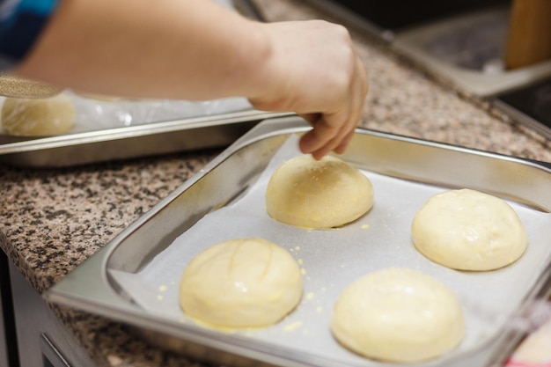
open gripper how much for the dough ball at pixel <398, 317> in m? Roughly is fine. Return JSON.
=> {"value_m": 0.10}
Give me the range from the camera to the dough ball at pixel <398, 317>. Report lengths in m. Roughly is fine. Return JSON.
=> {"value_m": 0.77}
